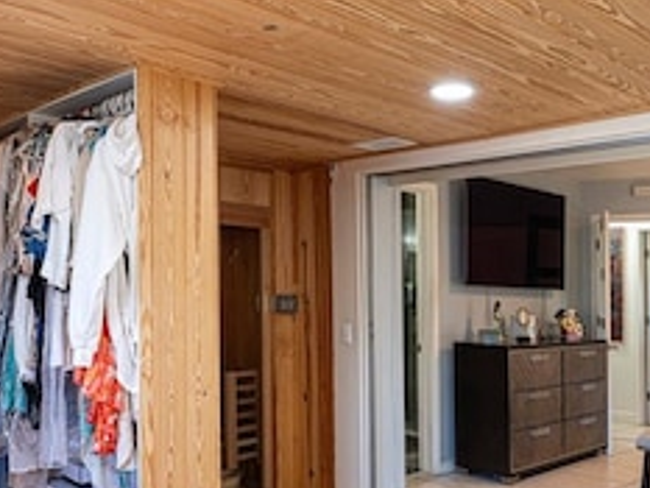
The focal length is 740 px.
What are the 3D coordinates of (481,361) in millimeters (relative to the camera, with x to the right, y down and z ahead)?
(1204, 894, 5488)

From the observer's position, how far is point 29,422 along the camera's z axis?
324 cm

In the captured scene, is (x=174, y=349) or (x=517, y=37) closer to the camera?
(x=517, y=37)

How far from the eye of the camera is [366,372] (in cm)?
467

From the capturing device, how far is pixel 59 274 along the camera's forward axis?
2865 millimetres

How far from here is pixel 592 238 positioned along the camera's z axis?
6.93 metres

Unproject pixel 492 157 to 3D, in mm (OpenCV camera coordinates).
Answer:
(940, -475, 4022)

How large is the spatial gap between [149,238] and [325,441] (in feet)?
8.70

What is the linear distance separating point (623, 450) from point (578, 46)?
4829 mm

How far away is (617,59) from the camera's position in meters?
2.58

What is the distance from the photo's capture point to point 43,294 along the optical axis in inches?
120

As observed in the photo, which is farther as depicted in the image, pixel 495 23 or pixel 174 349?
pixel 174 349

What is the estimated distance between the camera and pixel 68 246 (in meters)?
2.87

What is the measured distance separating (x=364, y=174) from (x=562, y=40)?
237 centimetres

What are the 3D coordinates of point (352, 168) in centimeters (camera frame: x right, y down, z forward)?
(20, -48, 474)

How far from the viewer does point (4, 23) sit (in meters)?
2.34

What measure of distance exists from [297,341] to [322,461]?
0.82 meters

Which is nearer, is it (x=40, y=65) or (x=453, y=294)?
(x=40, y=65)

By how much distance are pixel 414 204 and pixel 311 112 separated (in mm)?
2269

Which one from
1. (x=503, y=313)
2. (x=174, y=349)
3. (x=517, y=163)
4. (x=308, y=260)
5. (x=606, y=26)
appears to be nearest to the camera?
(x=606, y=26)

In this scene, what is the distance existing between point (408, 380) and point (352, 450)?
1.13 m

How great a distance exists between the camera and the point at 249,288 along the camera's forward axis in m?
5.49

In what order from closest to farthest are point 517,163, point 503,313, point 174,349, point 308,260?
point 174,349
point 517,163
point 308,260
point 503,313
